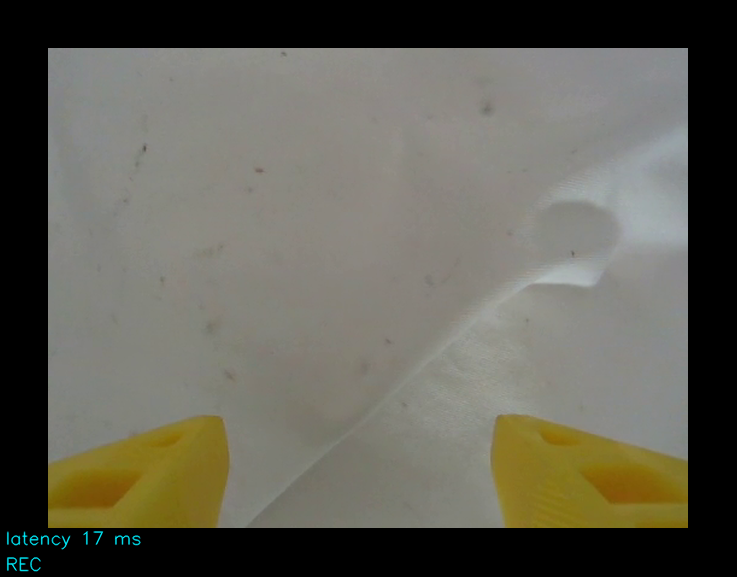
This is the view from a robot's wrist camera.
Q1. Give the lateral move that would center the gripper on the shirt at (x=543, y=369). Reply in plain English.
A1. The sideways correction needed to align the end effector with the shirt at (x=543, y=369) is 0.063 meters right.

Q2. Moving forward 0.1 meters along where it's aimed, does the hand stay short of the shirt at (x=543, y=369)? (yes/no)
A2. No

